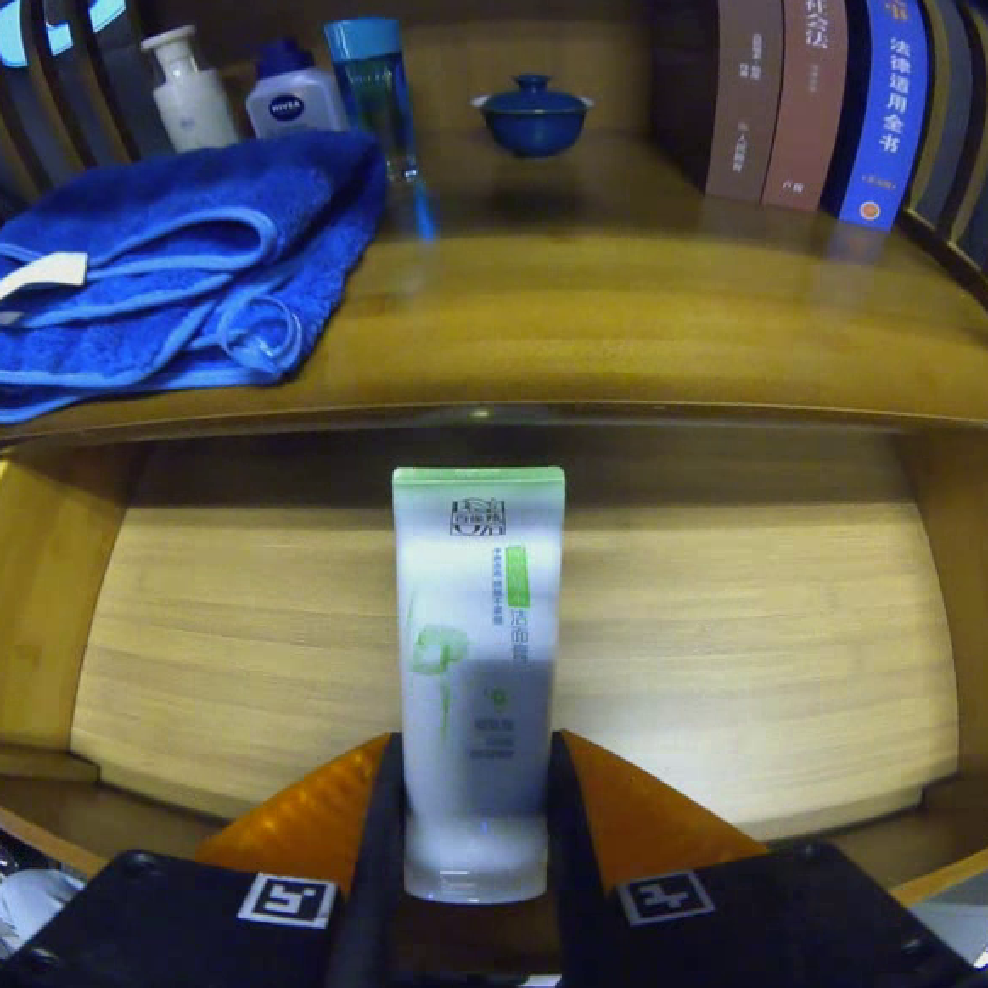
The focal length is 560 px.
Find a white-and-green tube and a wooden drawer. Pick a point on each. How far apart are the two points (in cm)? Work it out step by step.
White-and-green tube: pixel (476, 651), depth ≈ 11.6 cm
Wooden drawer: pixel (26, 598), depth ≈ 21.3 cm
Difference in the image plane ≈ 23.3 cm
Depth difference = 21.3 - 11.6 = 9.7 cm
Total distance = √(difference in the image plane² + depth difference²) = √(23.3² + 9.7²) = 25.2 cm
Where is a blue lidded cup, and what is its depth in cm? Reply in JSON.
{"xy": [533, 116], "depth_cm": 23.6}
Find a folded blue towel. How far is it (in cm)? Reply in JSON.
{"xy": [163, 284], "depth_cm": 15.8}
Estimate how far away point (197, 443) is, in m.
0.326
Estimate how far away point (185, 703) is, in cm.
24.0
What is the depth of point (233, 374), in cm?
18.0
